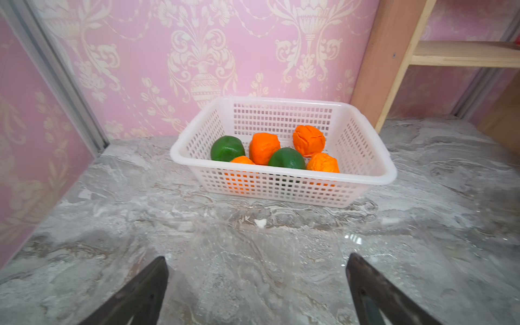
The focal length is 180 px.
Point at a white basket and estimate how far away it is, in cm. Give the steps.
Pixel: (281, 190)
Endpoints: (178, 137), (391, 161)
Size in pixels = √((391 − 178)² + (161 − 137)²) = 214 px
True size ≈ 35.0 cm
Depth = focal length × true size / size in pixels = 180 × 35.0 / 214 = 29.4 cm
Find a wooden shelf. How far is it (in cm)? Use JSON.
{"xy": [393, 56], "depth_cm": 36.4}
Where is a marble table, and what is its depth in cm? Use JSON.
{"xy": [98, 197], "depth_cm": 36.3}
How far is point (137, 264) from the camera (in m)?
0.267
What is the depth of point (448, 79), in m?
0.595
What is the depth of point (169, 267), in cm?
26.4
